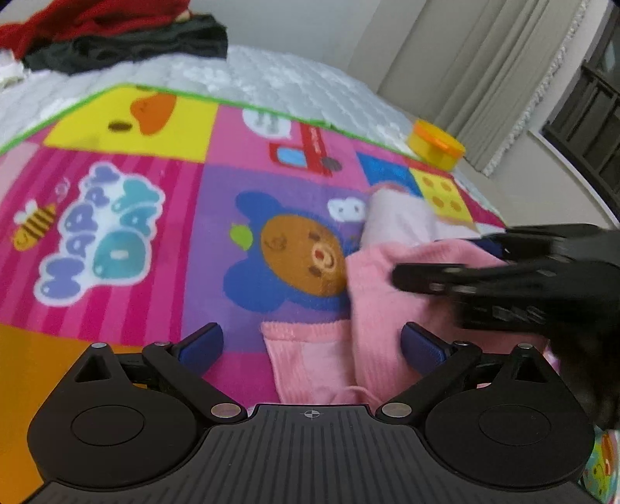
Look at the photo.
Q1. Tell me the distance from the camera to pixel column 476, row 173. Report lengths in metres. Tell me briefly.
A1. Around 1.168 meters.

Q2. What is the depth value of pixel column 100, row 151 (metres)? Answer in a sentence.
A2. It's about 0.219 meters away.

Q3. How much farther from the viewer is pixel column 361, row 277 than pixel column 453, row 368 (metres)? Tell me briefly.
A3. by 0.105 meters

